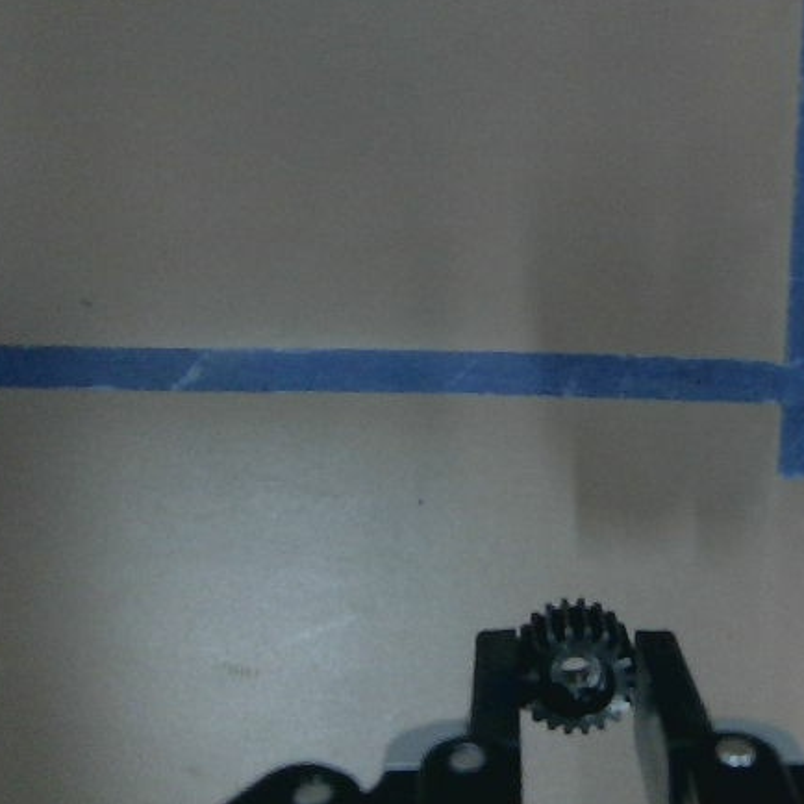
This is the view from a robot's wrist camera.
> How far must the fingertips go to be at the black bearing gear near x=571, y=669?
0.5 cm
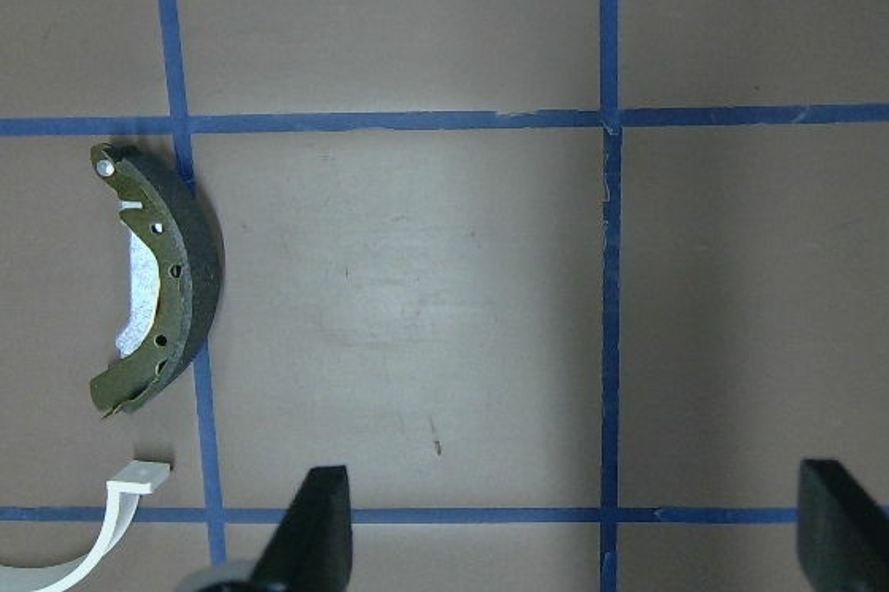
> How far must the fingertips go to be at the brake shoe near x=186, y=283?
30.3 cm
